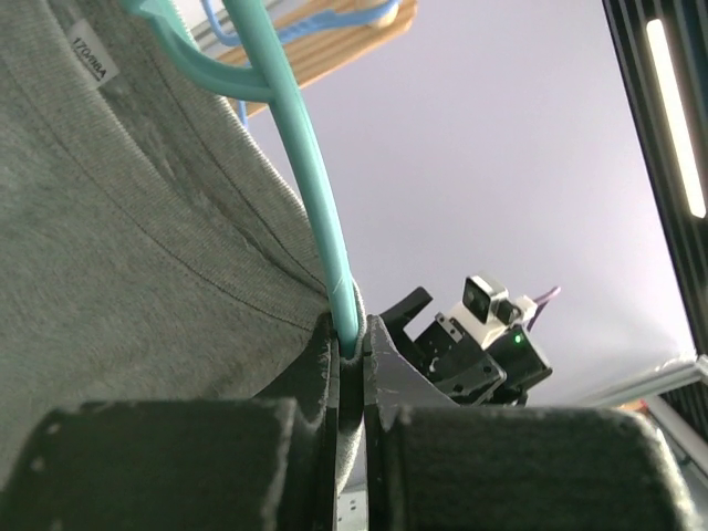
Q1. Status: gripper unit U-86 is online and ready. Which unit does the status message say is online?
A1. The status message says unit U-86 is online.

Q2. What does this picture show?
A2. A dark gripper is closed around part of a hanger and the collar of a garment, with another robotic device in the background.

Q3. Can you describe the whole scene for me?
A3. In the foreground, dark gripper fingers pinch a teal hanger along with the neckline of a grey garment that fills the left side. Behind them are a pale, plain surface, a black device with a small camera-like part and a green light, and part of a blue hanger near some wood at the top. A bright strip light is set in a dark slatted panel at the upper right.

Q4. What's the range from the camera to the grey t-shirt @ (x=111, y=243)? A rough figure will do.
A4. 15 cm.

Q5. how far is it the grey t-shirt @ (x=111, y=243) to the point at (x=85, y=428)
A rough figure will do.
A5. 13 cm.

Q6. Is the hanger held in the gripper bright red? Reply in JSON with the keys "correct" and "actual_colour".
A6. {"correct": false, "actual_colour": "teal"}

Q7. Please compare the point at (x=175, y=269) and the point at (x=85, y=428) and say which is nearer to the camera.
A7. The point at (x=85, y=428).

Q8. For this image, determine the depth of the point at (x=585, y=189). A rough figure will do.
A8. 86 cm.

